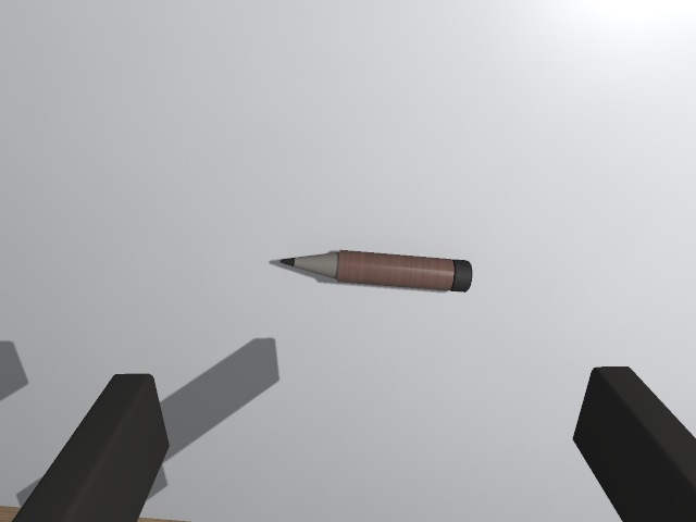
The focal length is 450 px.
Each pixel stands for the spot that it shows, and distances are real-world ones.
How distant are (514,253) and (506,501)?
0.175 m

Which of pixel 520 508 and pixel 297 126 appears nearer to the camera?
pixel 297 126

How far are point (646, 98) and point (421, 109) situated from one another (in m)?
0.098

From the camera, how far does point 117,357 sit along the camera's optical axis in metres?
0.250

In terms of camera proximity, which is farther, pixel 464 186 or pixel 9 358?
pixel 9 358

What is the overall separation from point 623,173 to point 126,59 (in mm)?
227

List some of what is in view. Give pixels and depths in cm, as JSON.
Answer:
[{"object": "marker", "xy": [388, 270], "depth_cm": 21.2}]

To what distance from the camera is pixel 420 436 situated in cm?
27.2

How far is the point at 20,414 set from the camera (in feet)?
0.875

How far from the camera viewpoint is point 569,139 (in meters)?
0.203

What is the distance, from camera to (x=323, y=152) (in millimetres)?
206

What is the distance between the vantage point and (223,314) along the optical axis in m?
0.239

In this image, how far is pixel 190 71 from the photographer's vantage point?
19.3cm

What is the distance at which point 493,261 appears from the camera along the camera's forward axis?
0.743ft

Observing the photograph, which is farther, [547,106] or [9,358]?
[9,358]

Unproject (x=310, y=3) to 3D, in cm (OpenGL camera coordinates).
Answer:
(-1.5, 10.4, -18.3)

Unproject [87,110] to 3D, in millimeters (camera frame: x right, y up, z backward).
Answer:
(-115, 67, -199)

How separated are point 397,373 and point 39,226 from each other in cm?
19.9
